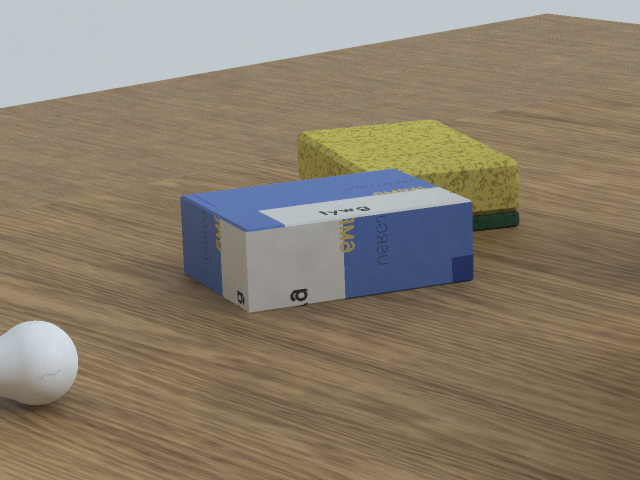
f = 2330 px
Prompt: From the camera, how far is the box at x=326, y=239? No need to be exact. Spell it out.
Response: Seventy-nine centimetres.

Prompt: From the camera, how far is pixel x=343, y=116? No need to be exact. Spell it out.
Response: Five hundred seventy-three centimetres.

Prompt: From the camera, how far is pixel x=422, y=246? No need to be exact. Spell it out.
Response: Eighty-one centimetres.

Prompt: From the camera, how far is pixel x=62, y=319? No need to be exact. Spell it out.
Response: Seventy-nine centimetres.

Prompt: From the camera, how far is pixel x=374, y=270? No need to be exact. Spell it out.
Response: Eighty centimetres.

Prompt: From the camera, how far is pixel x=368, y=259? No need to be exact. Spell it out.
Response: Eighty centimetres.

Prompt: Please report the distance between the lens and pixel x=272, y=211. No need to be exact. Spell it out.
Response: Eighty-one centimetres.

